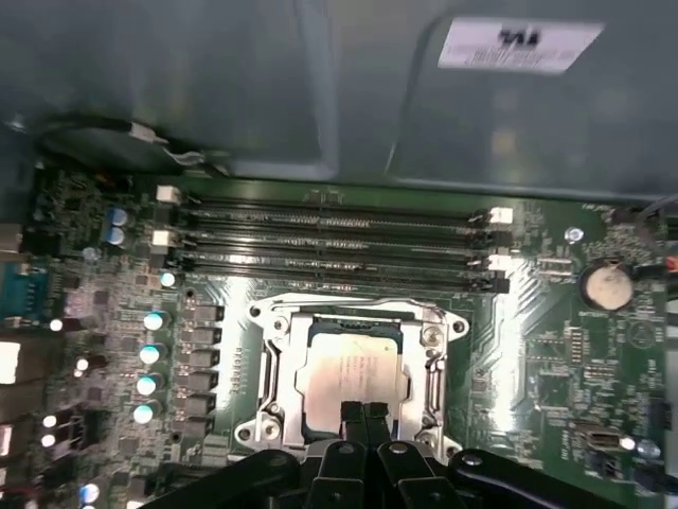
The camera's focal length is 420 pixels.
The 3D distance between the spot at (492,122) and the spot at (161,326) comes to 15.9 cm.
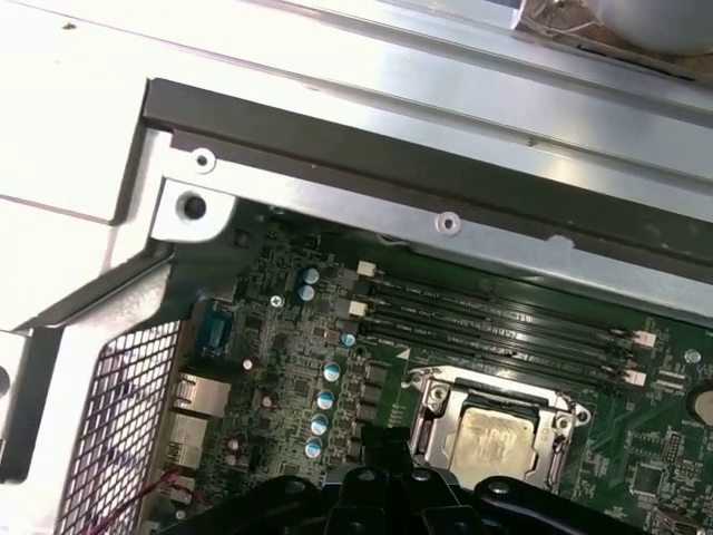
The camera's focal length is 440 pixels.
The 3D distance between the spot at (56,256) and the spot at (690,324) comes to 29.2 cm.
